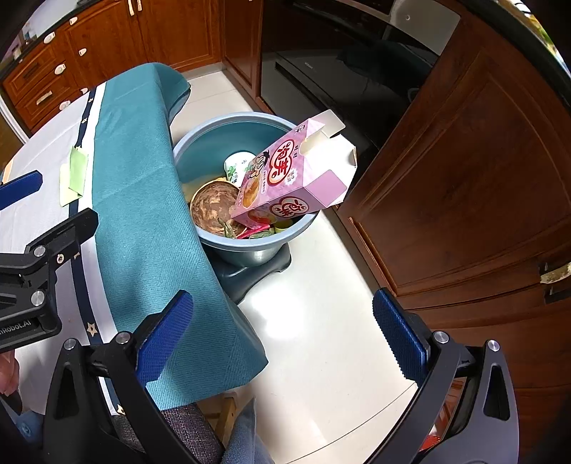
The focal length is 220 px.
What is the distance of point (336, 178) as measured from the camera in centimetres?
22.5

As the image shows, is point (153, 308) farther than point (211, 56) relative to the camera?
No

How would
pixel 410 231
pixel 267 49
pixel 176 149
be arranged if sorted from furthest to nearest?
pixel 267 49, pixel 410 231, pixel 176 149

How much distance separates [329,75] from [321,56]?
0.175ft

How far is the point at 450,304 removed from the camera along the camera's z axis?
1.176ft

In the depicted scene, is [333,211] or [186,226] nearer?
[186,226]

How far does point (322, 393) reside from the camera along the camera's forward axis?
533 mm

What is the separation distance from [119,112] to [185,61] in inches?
39.20

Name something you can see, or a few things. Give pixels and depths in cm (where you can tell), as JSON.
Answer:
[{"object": "brown paper bowl", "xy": [211, 207], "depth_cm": 37.0}, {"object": "pale green paper scrap", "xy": [73, 175]}, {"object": "white cup", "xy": [239, 166], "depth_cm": 38.4}, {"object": "blue-grey trash bin", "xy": [214, 143], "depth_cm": 35.0}, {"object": "chair cushion", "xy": [200, 435]}, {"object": "pink snack box", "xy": [293, 178], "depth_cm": 24.3}]

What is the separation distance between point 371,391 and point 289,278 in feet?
1.62

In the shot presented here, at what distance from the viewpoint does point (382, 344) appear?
0.61m

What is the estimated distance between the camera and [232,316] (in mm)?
177

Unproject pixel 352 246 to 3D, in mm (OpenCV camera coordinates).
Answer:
(241, 56, 726)

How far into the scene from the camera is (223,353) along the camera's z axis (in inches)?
6.18

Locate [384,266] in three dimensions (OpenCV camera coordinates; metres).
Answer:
(0.279, 0.099, 0.551)

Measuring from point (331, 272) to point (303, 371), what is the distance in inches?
12.88

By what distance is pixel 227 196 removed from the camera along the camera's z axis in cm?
37.6

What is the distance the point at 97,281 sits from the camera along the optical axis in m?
0.16
